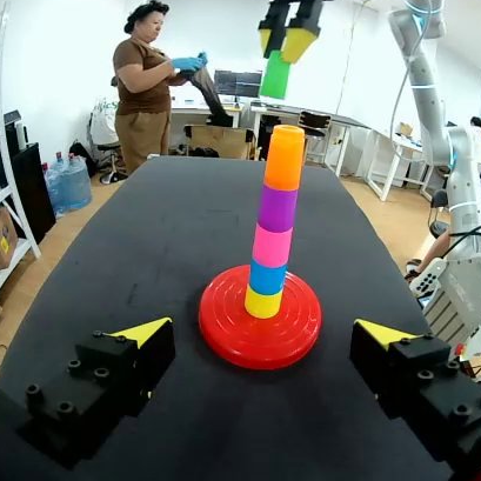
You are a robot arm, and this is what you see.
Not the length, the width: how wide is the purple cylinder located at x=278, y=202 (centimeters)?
For the purple cylinder located at x=278, y=202, the width is 3.3 cm.
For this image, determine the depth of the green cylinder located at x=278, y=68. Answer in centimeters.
The z-distance from the camera to the green cylinder located at x=278, y=68 is 20.6 cm.
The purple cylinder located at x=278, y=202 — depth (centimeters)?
Looking through the camera, the purple cylinder located at x=278, y=202 is about 22.8 cm away.
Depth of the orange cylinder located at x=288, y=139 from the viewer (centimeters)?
The range from the camera to the orange cylinder located at x=288, y=139 is 20.3 cm.
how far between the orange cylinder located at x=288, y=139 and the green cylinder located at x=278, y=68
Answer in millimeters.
The green cylinder located at x=278, y=68 lies at a distance from the orange cylinder located at x=288, y=139 of about 81 mm.
